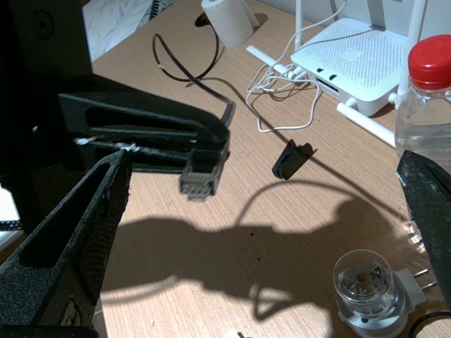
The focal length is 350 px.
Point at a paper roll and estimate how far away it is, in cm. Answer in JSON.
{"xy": [229, 14], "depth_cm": 69.0}
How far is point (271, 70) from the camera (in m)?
0.62
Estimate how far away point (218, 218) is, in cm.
46.4
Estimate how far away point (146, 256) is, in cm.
47.7
